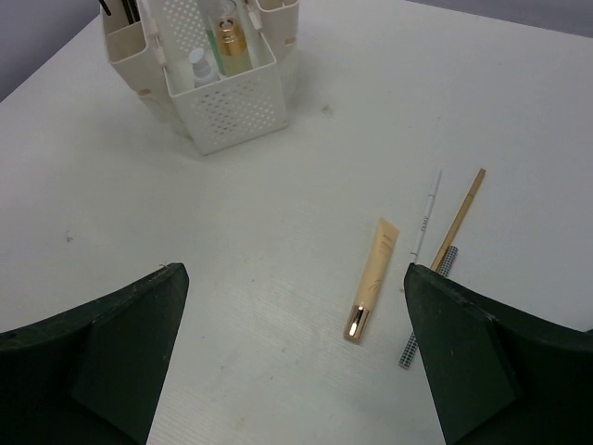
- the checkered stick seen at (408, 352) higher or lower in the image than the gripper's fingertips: Lower.
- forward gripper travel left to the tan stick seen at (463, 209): 18 cm.
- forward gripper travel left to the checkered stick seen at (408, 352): 4 cm.
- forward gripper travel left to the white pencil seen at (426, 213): 18 cm.
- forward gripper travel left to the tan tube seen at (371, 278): 11 cm.
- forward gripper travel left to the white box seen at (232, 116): 29 cm.
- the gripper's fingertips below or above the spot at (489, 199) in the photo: Below.
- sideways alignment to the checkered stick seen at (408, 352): Right by 10 cm.
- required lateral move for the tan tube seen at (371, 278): Right.
